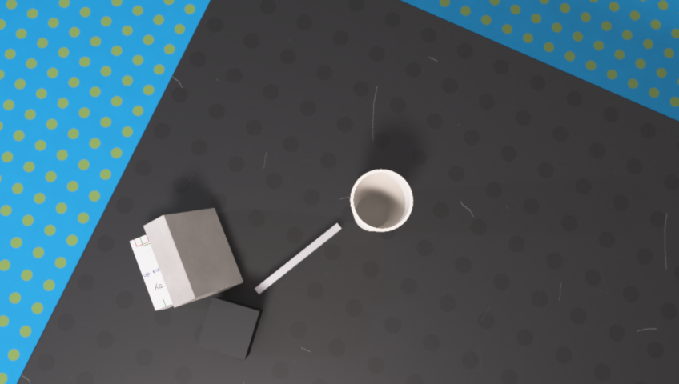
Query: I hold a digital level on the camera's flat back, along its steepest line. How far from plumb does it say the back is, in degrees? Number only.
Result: 81
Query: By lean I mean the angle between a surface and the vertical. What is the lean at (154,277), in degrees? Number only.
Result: 90
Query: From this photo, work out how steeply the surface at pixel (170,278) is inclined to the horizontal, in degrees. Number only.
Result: 31
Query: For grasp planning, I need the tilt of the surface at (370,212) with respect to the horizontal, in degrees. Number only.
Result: 0
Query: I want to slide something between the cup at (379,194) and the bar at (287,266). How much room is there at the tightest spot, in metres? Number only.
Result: 0.020
